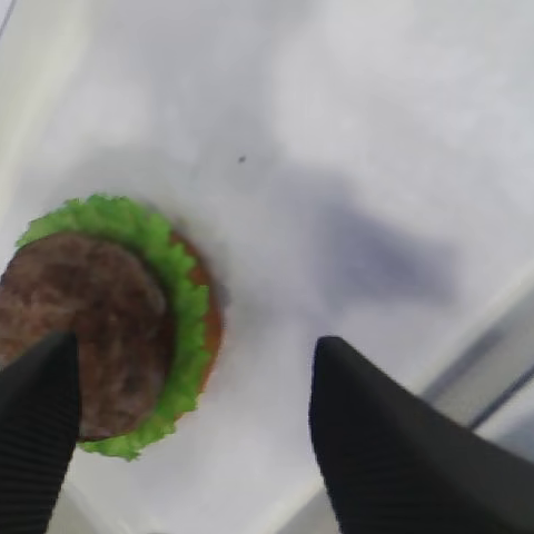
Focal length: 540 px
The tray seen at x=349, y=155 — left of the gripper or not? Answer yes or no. no
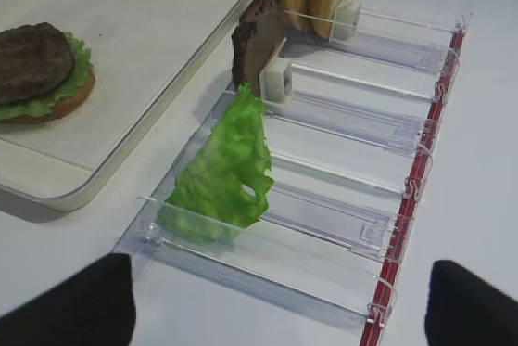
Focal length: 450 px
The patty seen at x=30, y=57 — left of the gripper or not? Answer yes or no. yes
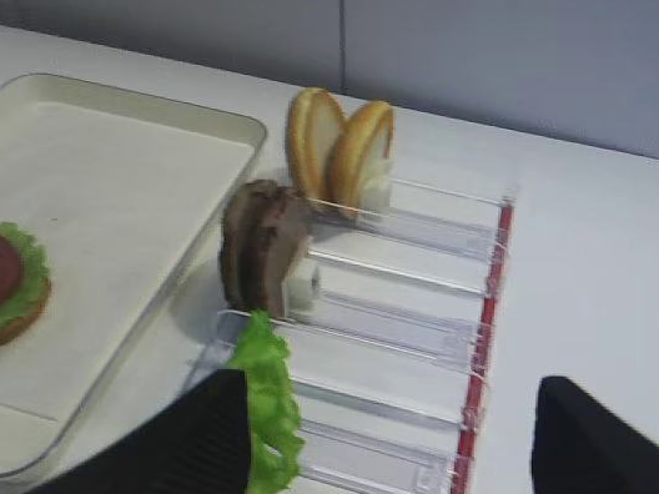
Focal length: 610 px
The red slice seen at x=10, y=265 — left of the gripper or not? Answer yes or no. yes
